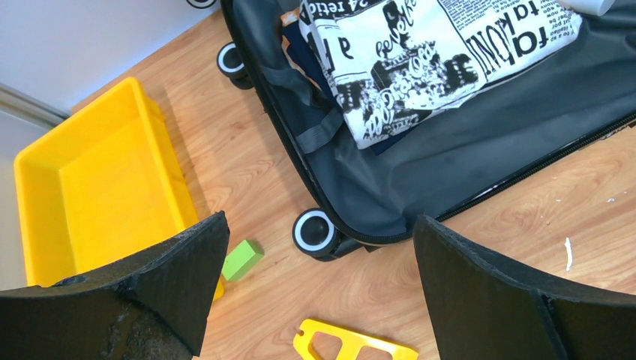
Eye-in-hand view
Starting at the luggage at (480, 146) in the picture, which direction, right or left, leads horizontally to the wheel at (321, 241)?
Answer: left
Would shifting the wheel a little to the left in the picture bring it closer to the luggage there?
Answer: no
